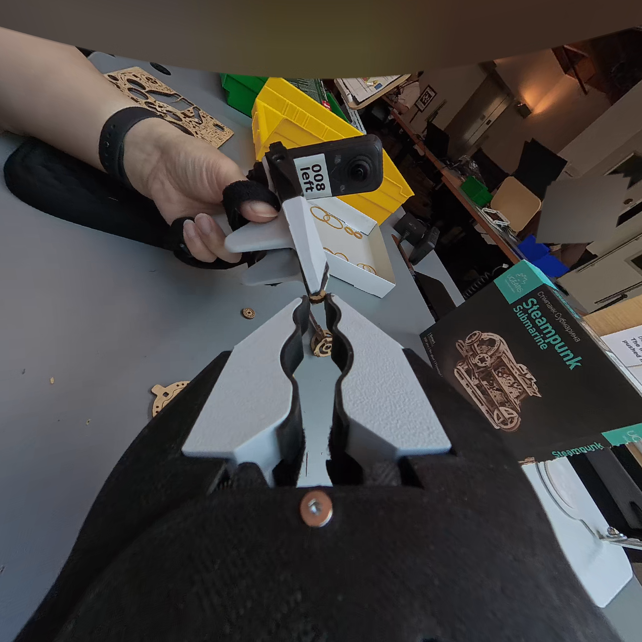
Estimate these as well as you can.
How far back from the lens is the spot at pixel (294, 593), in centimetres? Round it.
about 4 cm
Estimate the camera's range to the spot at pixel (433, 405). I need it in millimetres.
about 75 mm
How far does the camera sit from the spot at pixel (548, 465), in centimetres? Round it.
about 39 cm
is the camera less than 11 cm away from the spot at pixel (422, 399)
yes
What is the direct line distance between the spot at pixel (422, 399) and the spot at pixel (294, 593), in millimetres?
about 52 mm
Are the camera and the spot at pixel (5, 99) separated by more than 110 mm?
yes
